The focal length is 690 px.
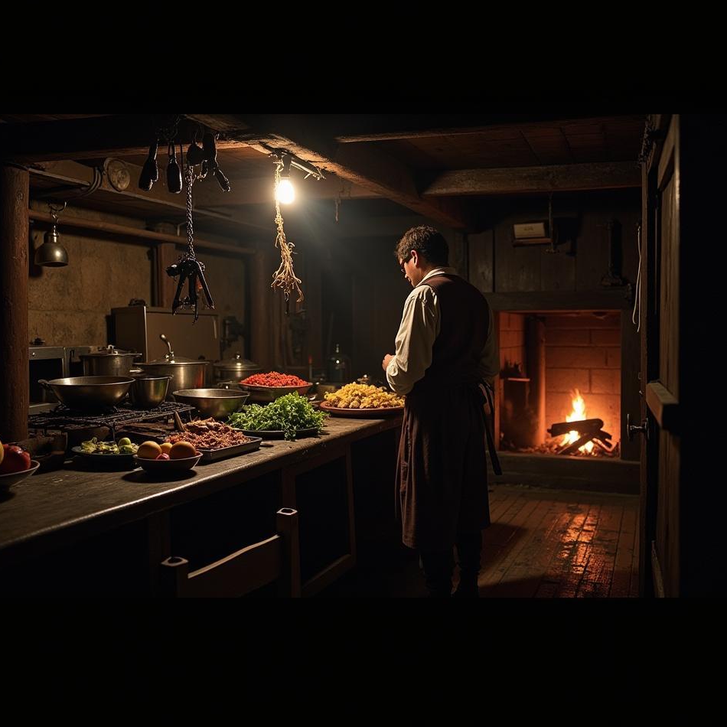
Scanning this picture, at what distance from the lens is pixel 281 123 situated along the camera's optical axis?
385 cm

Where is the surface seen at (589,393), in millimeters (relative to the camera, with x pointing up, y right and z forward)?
(-382, 2859, 8704)

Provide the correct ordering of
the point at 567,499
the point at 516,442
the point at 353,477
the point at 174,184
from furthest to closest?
the point at 516,442, the point at 567,499, the point at 353,477, the point at 174,184

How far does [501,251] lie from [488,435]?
4.16 metres

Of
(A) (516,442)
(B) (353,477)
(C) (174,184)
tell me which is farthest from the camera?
(A) (516,442)

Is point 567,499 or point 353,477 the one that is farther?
point 567,499

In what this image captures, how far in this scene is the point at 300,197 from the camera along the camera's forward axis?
7073mm

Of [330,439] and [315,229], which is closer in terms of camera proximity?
[330,439]

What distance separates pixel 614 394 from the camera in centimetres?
856

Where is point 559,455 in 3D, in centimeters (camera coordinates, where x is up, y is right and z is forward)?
(-106, 225, 791)

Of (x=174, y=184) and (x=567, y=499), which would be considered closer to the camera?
(x=174, y=184)

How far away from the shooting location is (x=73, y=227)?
6.79 meters

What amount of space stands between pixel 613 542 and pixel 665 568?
10.4ft

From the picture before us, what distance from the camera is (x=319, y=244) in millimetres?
9253

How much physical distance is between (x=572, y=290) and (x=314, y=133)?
4.43 meters

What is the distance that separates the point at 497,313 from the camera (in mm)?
8030

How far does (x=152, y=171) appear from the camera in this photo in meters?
3.60

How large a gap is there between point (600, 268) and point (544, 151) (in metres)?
2.15

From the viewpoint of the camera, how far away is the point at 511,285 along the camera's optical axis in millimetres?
7940

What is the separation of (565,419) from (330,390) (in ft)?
13.6

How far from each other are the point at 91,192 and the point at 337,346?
3611 mm

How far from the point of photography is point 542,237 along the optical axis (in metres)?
7.58

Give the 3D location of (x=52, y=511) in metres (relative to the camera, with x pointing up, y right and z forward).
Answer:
(-0.57, -1.19, 2.65)
